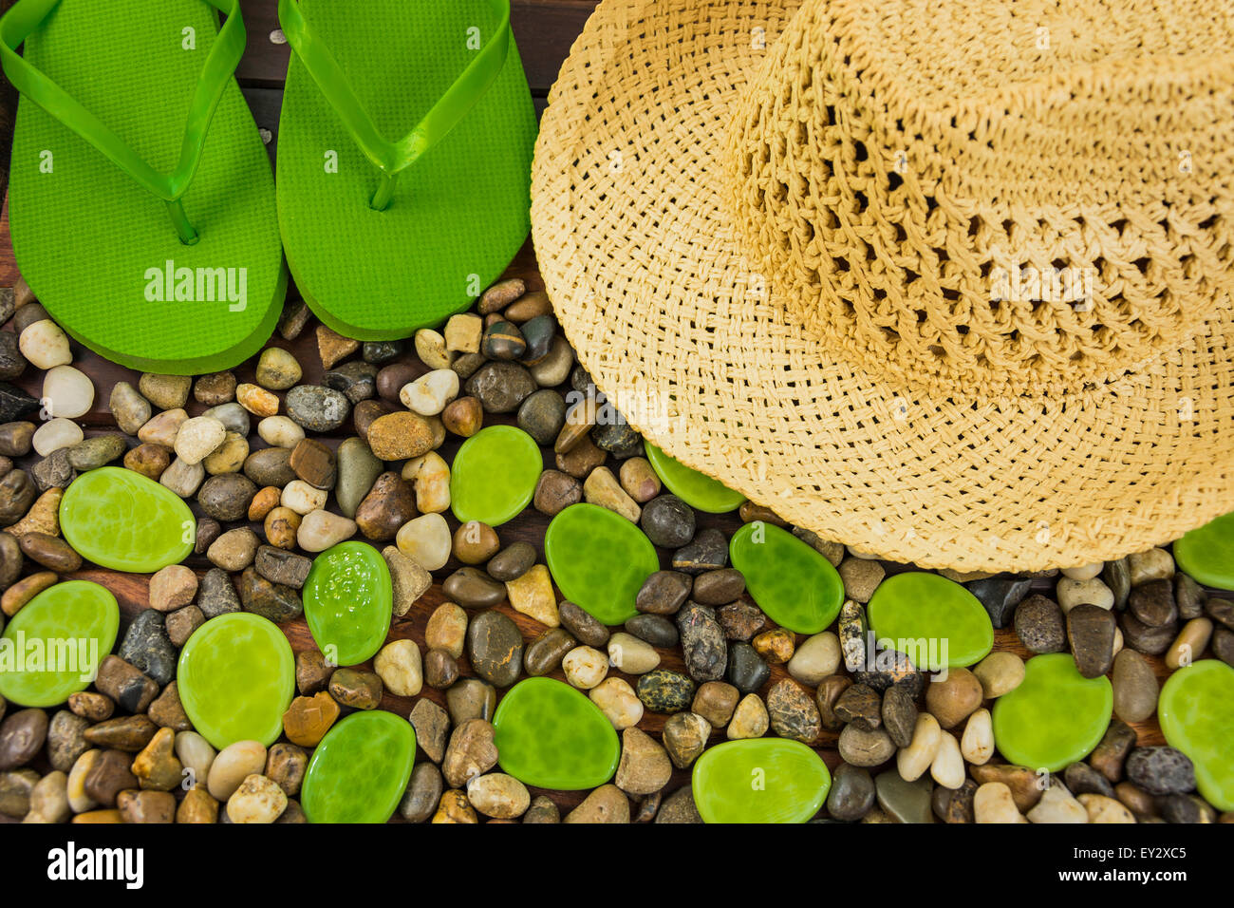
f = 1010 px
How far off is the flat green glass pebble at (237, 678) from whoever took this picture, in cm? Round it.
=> 40 cm
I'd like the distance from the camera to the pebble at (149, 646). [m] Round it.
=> 0.40 m
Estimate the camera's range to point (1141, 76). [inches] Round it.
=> 12 in
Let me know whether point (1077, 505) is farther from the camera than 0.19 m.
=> Yes
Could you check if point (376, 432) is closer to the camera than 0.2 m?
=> No
